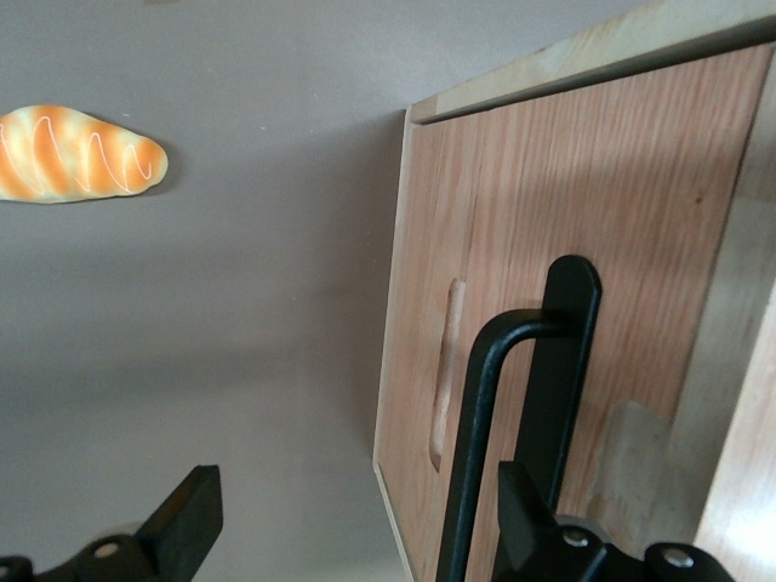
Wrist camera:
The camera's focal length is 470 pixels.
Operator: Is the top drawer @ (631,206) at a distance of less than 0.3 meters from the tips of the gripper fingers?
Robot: yep
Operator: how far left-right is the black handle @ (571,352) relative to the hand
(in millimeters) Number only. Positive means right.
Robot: 73
